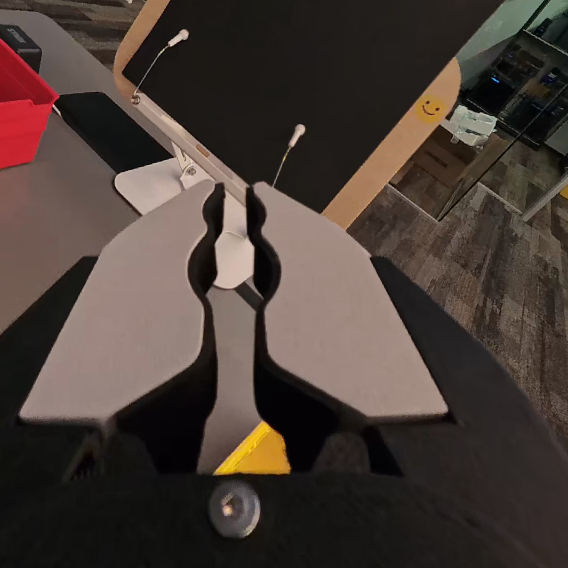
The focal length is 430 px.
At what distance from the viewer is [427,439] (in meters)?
0.069

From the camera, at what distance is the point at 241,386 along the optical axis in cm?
46.3

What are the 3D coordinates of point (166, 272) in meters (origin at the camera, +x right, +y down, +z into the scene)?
(-0.026, -0.003, 0.090)

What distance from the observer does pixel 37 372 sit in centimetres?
7.0

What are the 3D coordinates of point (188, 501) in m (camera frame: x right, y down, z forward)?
(-0.012, 0.025, 0.055)

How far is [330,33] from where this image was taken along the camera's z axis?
15.52 inches

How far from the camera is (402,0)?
1.246ft

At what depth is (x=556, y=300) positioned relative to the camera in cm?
288.9

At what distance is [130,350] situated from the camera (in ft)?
0.246

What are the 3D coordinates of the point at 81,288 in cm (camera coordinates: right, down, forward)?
(-4.2, 0.0, 8.5)

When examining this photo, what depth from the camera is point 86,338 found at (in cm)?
7.6

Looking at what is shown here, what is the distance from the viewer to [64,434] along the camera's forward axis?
6.4 centimetres
